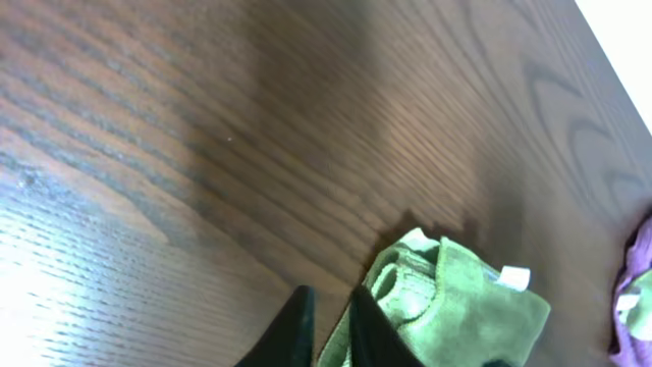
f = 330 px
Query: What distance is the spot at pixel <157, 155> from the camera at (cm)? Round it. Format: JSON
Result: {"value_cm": 16}
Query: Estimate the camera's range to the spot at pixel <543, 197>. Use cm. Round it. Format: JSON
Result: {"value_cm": 32}
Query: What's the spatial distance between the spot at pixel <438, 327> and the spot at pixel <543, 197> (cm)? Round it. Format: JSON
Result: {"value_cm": 20}
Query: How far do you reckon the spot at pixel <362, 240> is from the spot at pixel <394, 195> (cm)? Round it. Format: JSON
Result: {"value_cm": 4}
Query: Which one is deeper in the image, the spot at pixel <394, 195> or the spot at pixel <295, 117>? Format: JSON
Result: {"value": "spot at pixel <394, 195>"}
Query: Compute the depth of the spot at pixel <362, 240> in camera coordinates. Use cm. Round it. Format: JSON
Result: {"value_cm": 22}
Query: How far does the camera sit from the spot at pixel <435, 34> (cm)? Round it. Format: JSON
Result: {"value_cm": 23}
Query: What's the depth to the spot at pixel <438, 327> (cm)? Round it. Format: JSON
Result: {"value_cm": 21}
